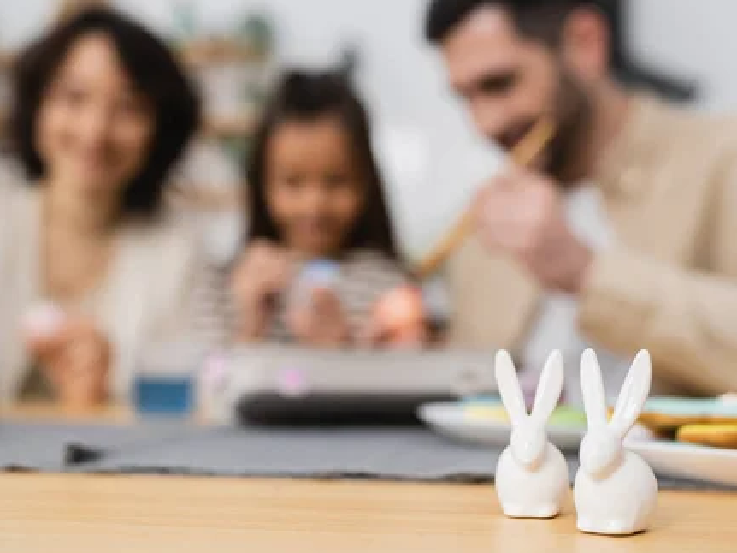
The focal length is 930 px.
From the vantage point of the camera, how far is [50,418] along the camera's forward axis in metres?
0.92

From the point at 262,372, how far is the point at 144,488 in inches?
12.9

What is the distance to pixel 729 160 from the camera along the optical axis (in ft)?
4.57

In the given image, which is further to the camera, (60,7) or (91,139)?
(60,7)

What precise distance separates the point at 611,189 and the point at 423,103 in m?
1.32

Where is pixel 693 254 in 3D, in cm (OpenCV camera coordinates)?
(49, -3, 140)

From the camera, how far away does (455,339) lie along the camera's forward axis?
67.0 inches

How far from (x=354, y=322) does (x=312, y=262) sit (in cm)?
15

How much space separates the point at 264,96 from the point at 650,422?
2.35m

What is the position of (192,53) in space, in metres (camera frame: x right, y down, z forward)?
(-0.52, -0.66, 2.76)

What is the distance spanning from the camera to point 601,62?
1.75 metres

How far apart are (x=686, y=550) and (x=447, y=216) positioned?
2.41 m

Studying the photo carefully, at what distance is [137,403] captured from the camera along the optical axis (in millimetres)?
1093

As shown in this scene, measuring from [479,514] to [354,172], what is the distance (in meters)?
1.16

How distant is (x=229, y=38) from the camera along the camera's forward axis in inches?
110

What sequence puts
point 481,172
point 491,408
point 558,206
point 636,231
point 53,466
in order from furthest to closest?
point 481,172 > point 636,231 > point 558,206 > point 491,408 > point 53,466

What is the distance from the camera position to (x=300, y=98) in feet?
5.25

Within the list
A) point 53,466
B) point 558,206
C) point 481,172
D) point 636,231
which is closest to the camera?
point 53,466

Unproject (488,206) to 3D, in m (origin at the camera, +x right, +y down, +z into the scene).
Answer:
(0.15, -0.09, 1.13)

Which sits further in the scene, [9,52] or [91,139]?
[9,52]

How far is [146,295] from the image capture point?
1580 millimetres

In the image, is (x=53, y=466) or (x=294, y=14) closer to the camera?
(x=53, y=466)

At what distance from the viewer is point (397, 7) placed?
9.26 feet
